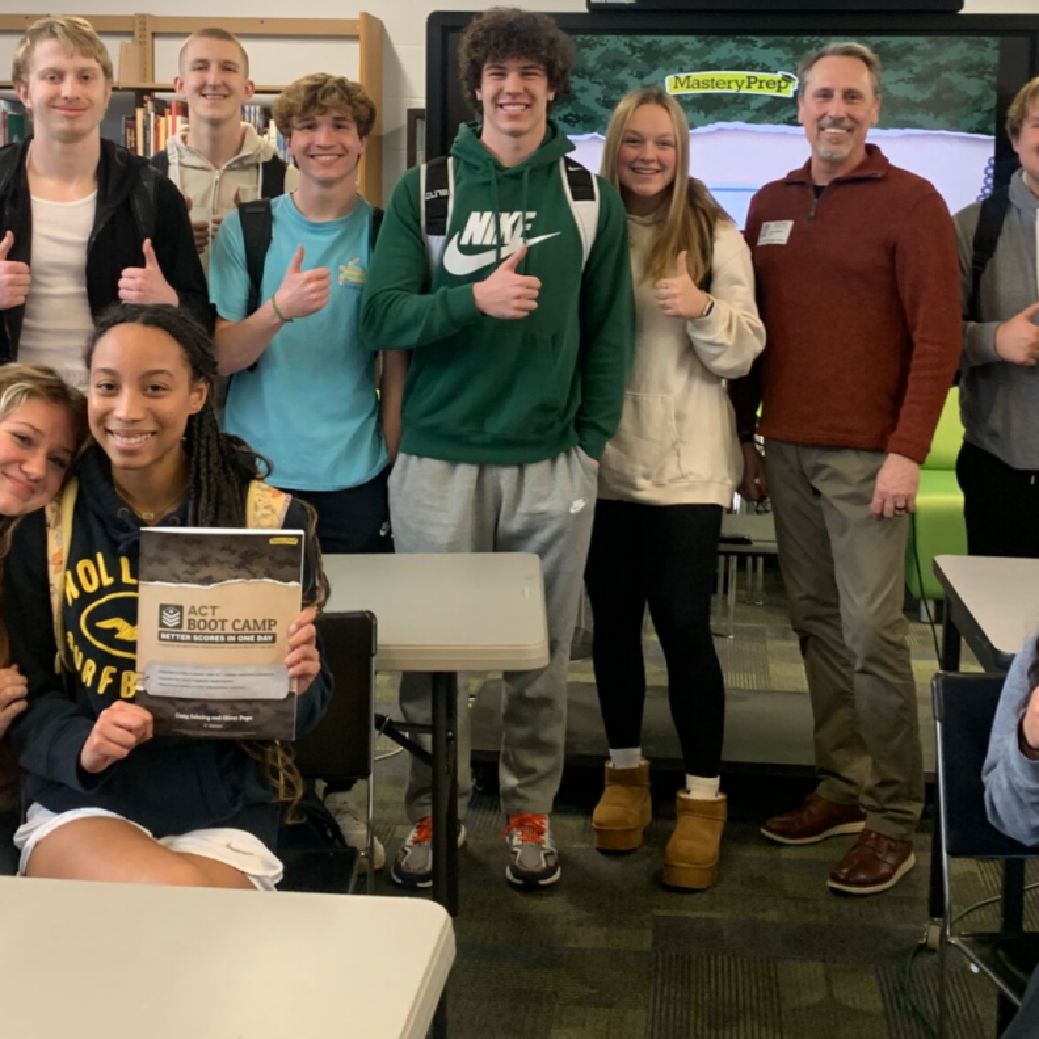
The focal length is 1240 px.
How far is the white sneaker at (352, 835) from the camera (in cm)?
239.1
